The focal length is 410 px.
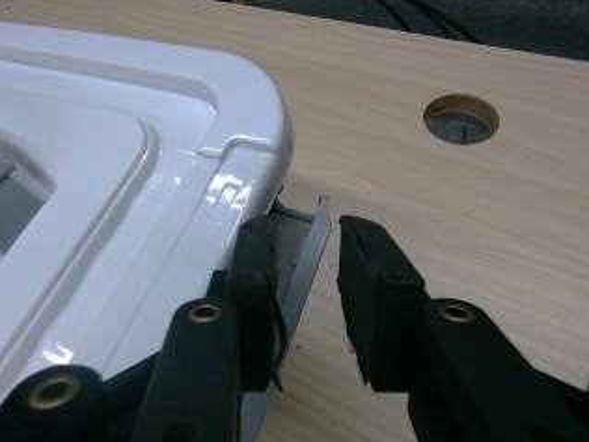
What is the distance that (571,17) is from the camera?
4.215 ft

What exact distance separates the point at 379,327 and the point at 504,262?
0.606 feet

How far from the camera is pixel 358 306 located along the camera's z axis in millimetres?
84

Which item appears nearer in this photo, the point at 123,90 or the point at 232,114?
the point at 232,114

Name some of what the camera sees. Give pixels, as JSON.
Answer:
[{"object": "grey side latch", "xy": [302, 265]}]

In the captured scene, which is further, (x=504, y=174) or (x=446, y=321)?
(x=504, y=174)

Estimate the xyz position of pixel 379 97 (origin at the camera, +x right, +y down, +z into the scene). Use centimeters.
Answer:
(6.4, -9.3, 31.0)

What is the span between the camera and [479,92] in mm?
301

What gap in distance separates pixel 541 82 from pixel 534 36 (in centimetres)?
119.7

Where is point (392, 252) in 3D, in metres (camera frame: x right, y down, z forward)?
(0.020, 0.007, 0.085)

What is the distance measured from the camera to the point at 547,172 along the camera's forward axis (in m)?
0.258

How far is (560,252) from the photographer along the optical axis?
0.230m

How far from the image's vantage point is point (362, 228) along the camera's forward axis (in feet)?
0.313

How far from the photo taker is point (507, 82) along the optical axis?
0.304 metres

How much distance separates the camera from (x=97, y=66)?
0.552 ft

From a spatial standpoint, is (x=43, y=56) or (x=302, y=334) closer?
(x=43, y=56)

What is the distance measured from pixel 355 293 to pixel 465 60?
11.79 inches
